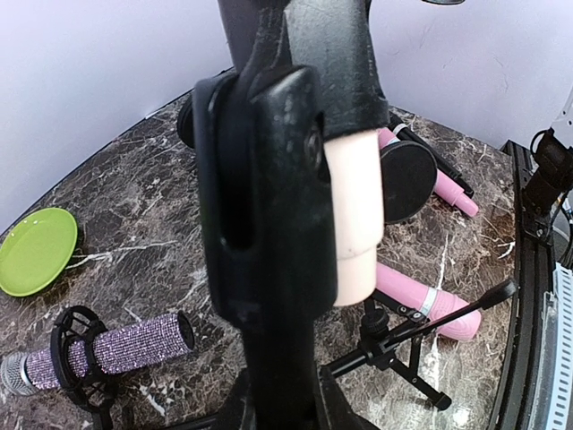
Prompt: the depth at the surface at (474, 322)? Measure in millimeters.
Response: Maybe 257 mm.

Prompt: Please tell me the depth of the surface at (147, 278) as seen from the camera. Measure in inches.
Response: Roughly 13.2 in.

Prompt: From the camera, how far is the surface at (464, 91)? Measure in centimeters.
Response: That's 56.5 cm.

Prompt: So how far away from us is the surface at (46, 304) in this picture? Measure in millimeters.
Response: 299 mm from the camera.

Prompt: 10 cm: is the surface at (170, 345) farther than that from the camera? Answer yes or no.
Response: Yes.

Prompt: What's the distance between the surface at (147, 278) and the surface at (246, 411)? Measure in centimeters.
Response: I'd say 30.7 cm.

